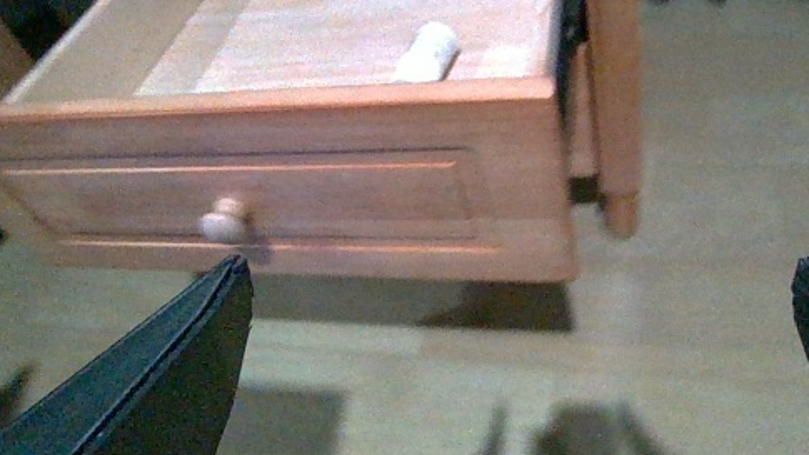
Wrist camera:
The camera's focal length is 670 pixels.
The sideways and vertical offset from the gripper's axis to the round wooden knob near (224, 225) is 137mm to the left and 151mm down.
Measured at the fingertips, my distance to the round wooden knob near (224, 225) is 290mm.
